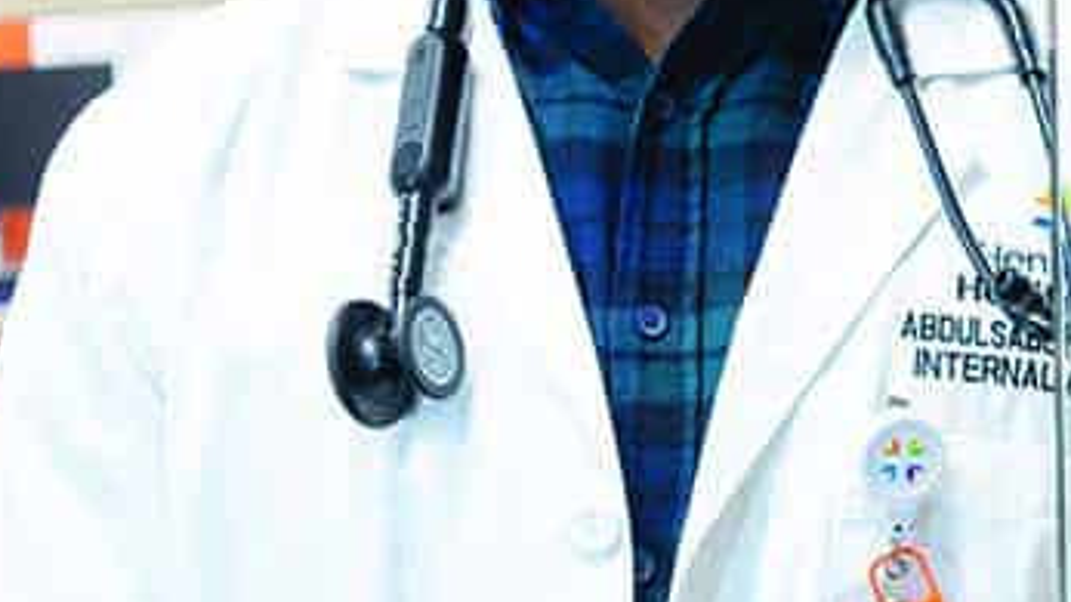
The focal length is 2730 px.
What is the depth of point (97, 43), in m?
5.781
